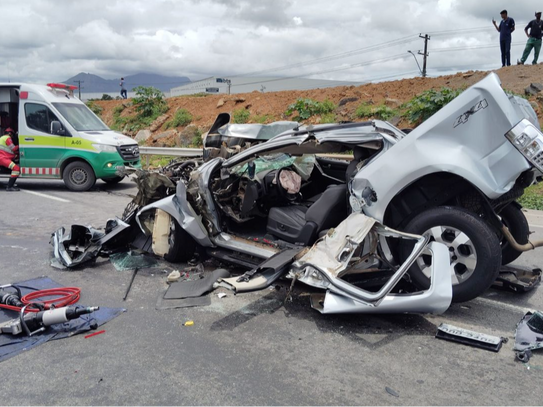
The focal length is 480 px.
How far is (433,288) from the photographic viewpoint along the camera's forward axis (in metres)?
3.45

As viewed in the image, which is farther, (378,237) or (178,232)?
(178,232)

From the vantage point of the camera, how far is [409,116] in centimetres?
1441

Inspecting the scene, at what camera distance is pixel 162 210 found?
5.23 m

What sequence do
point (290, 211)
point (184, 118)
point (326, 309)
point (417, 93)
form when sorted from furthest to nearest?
point (184, 118), point (417, 93), point (290, 211), point (326, 309)

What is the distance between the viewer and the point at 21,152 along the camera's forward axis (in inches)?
438

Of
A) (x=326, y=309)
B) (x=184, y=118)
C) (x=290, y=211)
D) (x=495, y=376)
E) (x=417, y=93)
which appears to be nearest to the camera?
(x=495, y=376)

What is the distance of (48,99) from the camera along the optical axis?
11.0 metres

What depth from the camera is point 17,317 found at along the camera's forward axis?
3898 mm

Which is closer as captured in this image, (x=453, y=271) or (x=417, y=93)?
(x=453, y=271)

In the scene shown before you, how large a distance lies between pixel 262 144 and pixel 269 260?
125 cm

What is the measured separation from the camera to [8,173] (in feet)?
37.2

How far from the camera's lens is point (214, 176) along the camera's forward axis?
5137 mm

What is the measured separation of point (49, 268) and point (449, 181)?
421 centimetres

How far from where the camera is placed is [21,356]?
331 centimetres

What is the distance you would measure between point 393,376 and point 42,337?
2.53 meters

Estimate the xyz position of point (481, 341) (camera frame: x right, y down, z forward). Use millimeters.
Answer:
(1471, 967, 3379)

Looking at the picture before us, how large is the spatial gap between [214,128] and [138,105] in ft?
69.6

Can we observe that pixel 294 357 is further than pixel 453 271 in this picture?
No

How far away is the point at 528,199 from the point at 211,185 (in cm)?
676

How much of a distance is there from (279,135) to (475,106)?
1795mm

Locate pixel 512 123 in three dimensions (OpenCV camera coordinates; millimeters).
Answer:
(1837, -610, 3676)

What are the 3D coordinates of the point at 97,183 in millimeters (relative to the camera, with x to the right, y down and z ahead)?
(-4502, -517, 12476)
